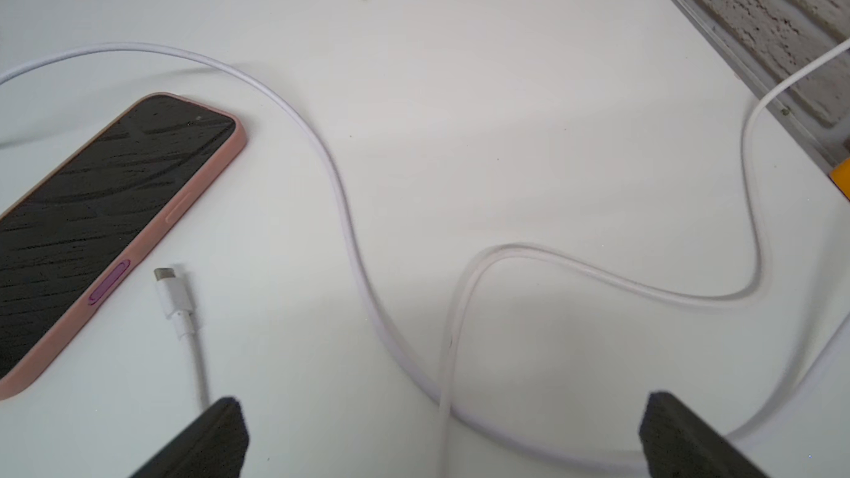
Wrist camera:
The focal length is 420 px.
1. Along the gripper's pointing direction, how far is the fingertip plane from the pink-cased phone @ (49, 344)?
Estimated 5.9 cm.
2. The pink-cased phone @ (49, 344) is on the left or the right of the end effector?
I'd say left.
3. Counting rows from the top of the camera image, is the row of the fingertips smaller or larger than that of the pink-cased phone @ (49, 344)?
The row number is larger for the fingertips.
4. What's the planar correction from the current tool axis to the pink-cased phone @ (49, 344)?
Shift 16.2 cm to the left and 4.0 cm down.
